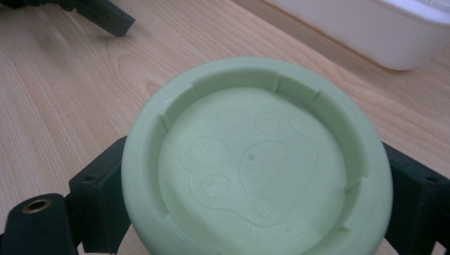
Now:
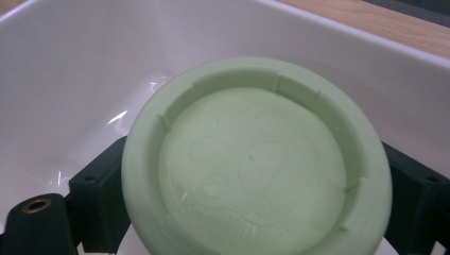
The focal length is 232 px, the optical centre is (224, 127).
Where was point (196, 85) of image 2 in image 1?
moved
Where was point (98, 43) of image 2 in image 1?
out of view
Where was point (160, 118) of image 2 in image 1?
moved
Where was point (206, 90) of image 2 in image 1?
moved
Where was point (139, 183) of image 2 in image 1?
moved
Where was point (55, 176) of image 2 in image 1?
out of view
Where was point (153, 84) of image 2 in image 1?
out of view
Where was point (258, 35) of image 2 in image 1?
out of view
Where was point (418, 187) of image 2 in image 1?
on the gripper
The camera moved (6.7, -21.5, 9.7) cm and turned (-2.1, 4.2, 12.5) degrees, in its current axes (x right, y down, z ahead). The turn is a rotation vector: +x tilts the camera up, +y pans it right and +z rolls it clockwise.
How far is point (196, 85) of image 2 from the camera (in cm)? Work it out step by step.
Match in image 1: it moved, so can't triangulate
Depth: about 7.9 cm
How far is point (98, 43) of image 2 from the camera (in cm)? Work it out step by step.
Match in image 1: out of view, so can't triangulate
Depth: about 14.5 cm
